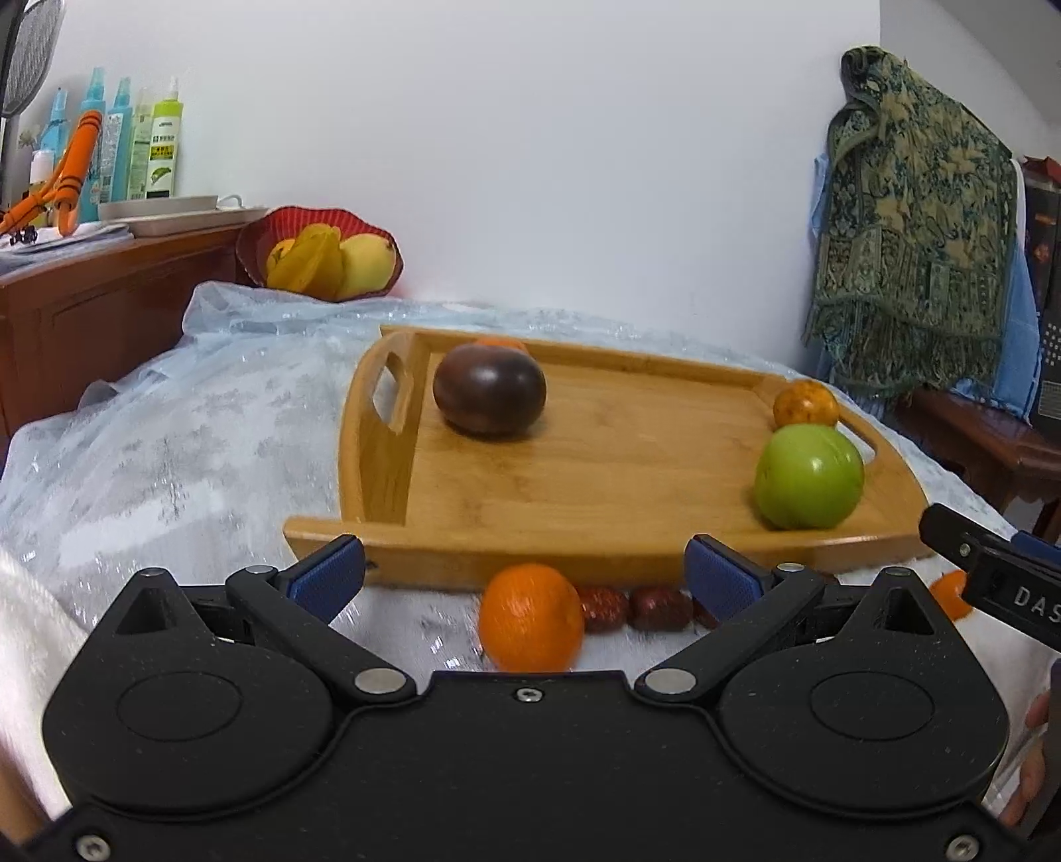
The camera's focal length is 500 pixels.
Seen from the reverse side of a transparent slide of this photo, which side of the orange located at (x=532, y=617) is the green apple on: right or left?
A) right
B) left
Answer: B
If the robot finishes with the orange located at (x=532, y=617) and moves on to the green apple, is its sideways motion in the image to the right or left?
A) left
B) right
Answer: B
